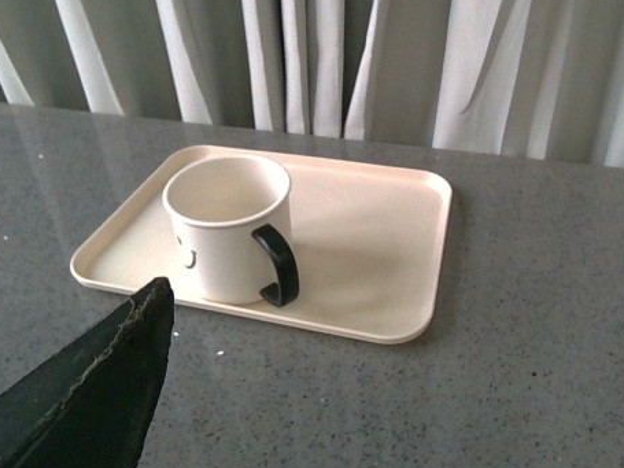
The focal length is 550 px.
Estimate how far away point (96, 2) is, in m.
0.64
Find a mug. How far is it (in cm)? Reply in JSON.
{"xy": [225, 202], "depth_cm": 46.6}
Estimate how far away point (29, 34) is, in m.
0.72
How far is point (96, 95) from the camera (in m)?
0.72
